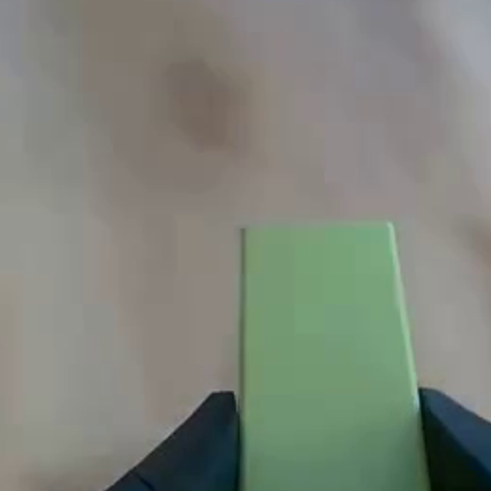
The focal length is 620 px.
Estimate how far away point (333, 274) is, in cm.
11.1
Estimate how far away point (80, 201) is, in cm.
17.5
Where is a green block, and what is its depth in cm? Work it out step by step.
Position in the image: (333, 473)
Edges: (242, 395), (416, 390)
Span in the image = sqrt((416 - 242)^2 + (395 - 390)^2) = 174 px
Real span ≈ 2.8 cm
Depth = focal length * real span / span in the image = 620 * 2.8 / 174 = 10.0 cm
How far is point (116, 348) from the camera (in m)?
0.165
